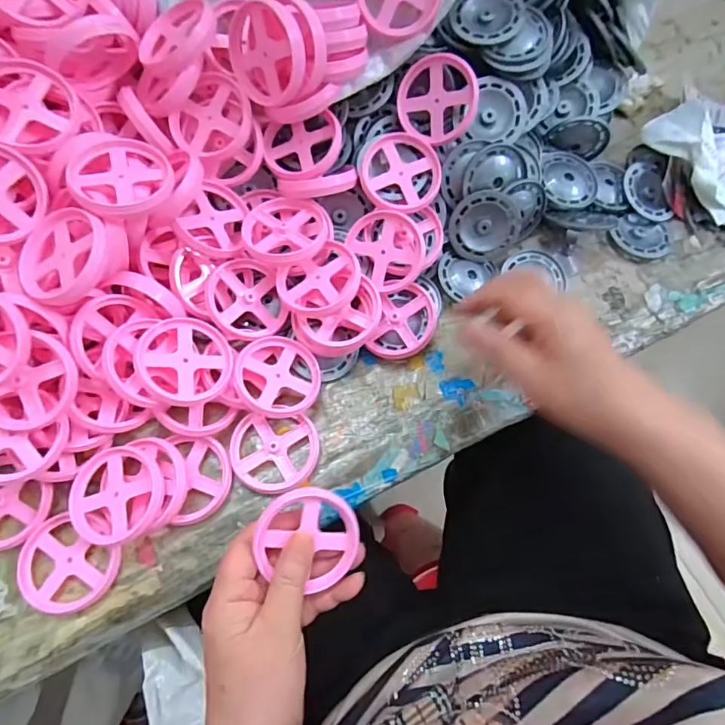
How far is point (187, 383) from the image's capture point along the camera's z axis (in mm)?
339

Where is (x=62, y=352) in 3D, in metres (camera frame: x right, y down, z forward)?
(-0.198, -0.007, 0.319)

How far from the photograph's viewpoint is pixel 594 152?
1.473 ft

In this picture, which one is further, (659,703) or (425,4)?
(425,4)

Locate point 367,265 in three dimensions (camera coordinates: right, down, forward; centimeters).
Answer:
(0.4, -8.1, 40.5)

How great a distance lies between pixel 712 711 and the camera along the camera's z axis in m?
0.182

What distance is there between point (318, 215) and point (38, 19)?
239 mm

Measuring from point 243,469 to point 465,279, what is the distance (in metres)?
0.239

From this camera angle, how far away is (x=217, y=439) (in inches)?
14.40

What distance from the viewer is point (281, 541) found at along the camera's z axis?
11.77 inches

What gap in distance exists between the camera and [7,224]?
32.6cm

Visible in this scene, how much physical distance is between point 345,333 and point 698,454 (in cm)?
24.8

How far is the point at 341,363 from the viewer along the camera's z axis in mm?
390

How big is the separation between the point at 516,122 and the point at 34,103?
0.358m

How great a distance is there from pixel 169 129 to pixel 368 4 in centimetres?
17.9

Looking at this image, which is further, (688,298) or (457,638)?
(688,298)

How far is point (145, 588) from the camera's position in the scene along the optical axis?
0.334 m

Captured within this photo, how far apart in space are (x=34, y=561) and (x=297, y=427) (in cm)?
20.1

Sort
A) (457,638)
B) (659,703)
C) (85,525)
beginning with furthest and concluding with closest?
(85,525) → (457,638) → (659,703)

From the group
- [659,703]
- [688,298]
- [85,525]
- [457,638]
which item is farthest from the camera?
[688,298]

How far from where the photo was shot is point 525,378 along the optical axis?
0.297 metres

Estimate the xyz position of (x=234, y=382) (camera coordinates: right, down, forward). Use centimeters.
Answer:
(-9.4, 1.5, 35.5)

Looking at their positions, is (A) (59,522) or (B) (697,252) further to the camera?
(B) (697,252)
